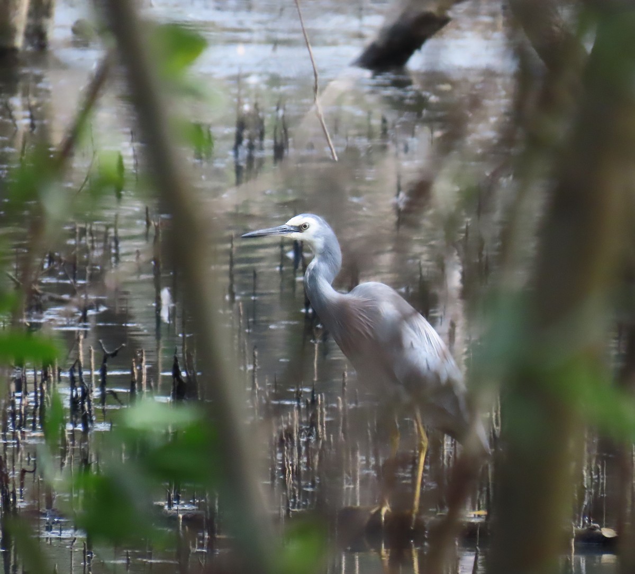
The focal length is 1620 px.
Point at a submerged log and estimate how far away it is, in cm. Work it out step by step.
Pixel: (472, 530)
Edges: (338, 527), (618, 538)
Size in the image = sqrt((618 - 338)**2 + (538 - 527)**2) = 280 px
Real size ~ 46.0 cm
Distance from the camera = focal length * real size / size in the image = 1620 * 46.0 / 280 = 266.1 cm
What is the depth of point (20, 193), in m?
1.574
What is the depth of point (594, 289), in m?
1.338
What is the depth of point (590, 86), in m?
1.340
